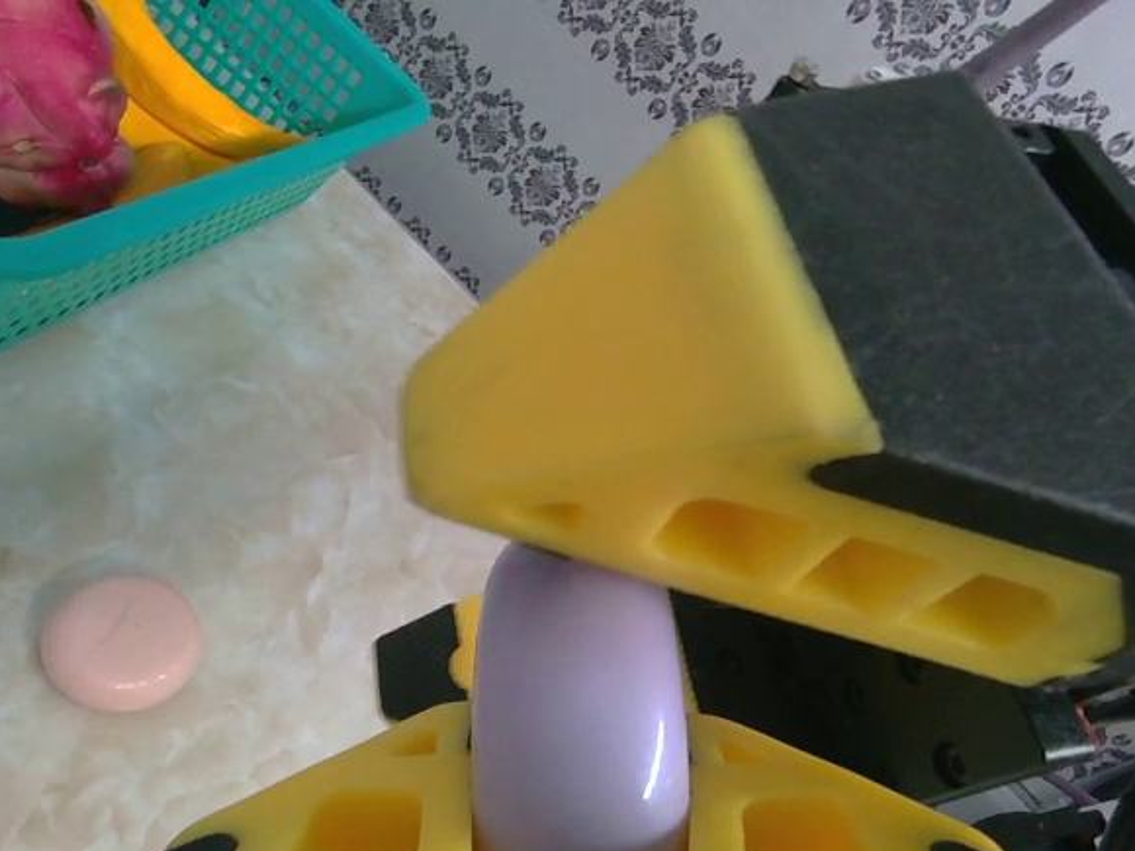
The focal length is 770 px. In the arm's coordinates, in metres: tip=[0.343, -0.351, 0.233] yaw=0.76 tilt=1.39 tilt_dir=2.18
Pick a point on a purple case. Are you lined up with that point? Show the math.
Purple case: pixel (570, 666)
Spot straight below the gripper: (582, 756)
Error right in the picture ≈ -0.020 m
Error up in the picture ≈ -0.009 m (measured parallel to the ground, though from here the point appears above the landing spot)
Picture right, in the arm's axes = (cos(yaw), sin(yaw)) = (cos(0.76), sin(0.76)) = (0.725, 0.689)
Picture up, in the arm's axes = (-sin(yaw), cos(yaw)) = (-0.689, 0.725)
Move = error right × picture right + error up × picture up = -0.020 × (0.725, 0.689) + (-0.009) × (-0.689, 0.725) = (-0.008, -0.020) m
Target = tip + move = (0.343, -0.351) + (-0.008, -0.020) = (0.335, -0.371) m
Distance to move = √((-0.008)² + (-0.020)²) = 0.022 m
Lined up (within 0.02 m)? 0.022 ≥ 0.02, so no
